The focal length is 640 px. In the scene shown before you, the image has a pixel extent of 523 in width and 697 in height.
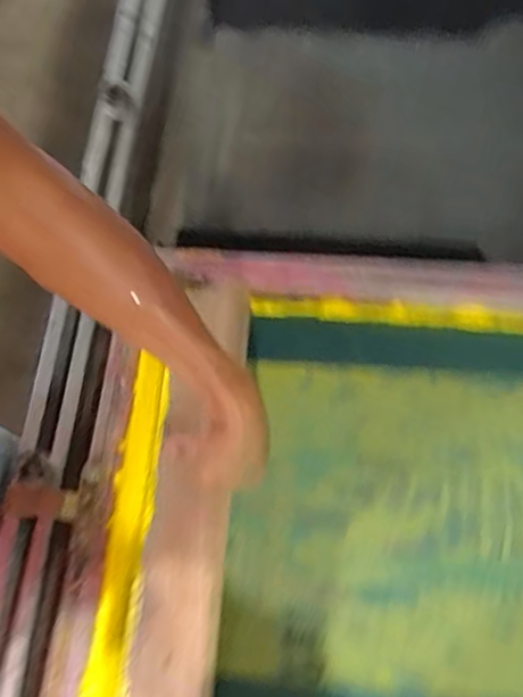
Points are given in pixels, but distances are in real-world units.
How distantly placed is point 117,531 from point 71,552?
0.153ft

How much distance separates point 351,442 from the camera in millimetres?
653

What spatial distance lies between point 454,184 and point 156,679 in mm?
668

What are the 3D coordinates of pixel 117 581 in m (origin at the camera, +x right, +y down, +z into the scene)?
(-0.133, 0.215, 0.586)

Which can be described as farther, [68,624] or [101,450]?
[101,450]

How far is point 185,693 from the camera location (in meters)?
0.52

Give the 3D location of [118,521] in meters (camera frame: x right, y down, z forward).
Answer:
(-0.136, 0.165, 0.609)

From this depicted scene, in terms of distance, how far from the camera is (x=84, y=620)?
0.57 m

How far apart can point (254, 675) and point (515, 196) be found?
2.077ft

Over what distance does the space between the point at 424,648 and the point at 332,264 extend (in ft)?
1.31

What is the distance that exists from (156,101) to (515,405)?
22.59 inches

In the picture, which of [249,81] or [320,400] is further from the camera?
[249,81]

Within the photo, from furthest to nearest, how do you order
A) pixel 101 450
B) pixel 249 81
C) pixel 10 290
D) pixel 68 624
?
pixel 10 290, pixel 249 81, pixel 101 450, pixel 68 624

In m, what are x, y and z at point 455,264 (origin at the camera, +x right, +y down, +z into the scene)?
(0.213, -0.092, 0.714)

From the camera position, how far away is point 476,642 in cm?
57.2

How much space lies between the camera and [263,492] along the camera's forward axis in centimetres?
63.4

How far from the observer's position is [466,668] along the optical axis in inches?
22.26

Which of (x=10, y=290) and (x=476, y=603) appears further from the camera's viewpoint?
(x=10, y=290)

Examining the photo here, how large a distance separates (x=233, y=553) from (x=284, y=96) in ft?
1.94

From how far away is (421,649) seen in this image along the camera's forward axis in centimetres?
57.4

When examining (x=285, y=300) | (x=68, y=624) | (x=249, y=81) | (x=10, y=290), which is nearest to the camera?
(x=68, y=624)

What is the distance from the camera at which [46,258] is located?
46.9 cm

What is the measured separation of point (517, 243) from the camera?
2.826 feet
